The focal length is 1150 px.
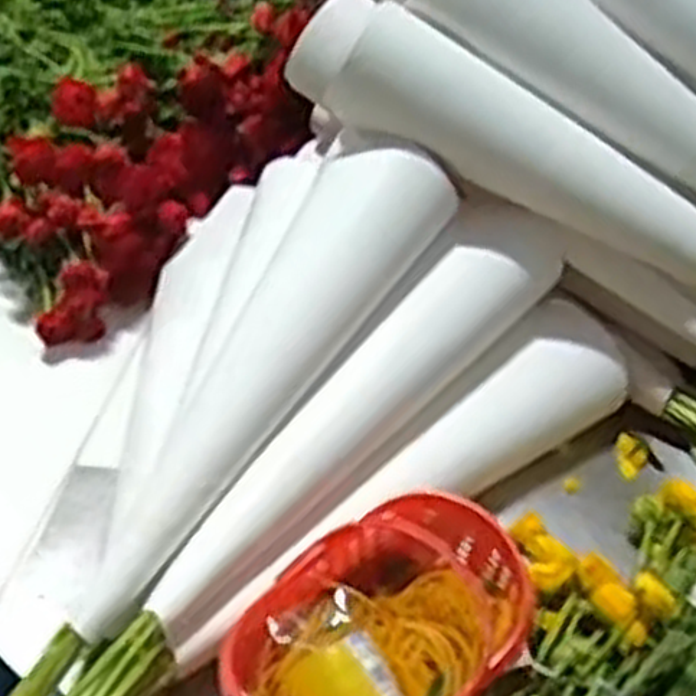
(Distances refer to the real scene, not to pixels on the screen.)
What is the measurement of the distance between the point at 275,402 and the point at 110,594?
0.553 ft

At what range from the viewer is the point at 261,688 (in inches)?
29.73

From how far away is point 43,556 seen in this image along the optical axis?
2.805 ft

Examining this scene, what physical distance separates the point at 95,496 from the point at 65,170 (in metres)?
0.27

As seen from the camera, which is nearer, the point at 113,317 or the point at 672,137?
the point at 672,137

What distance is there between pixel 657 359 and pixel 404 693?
1.192ft

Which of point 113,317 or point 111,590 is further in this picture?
point 113,317

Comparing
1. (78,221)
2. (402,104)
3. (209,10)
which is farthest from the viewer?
(209,10)

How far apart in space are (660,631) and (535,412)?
0.722ft

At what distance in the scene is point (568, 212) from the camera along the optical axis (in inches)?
33.38

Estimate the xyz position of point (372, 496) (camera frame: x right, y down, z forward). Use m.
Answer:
(0.021, 0.124, 0.968)

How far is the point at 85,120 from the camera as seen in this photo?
96.4cm

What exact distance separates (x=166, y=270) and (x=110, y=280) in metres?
0.06

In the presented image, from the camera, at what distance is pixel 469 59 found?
0.82 metres

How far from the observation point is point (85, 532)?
2.878 ft

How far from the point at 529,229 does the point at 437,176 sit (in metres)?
0.09

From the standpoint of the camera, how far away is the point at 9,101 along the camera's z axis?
100.8 cm

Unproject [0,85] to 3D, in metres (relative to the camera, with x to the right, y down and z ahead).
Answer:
(-0.306, -0.232, 1.022)

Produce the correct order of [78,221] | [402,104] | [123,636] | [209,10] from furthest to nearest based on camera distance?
[209,10] → [78,221] → [402,104] → [123,636]

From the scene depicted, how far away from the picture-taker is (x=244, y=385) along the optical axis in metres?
0.80

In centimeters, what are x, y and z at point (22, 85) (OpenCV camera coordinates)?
(-28.4, -23.0, 101.1)

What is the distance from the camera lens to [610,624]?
2.530 feet
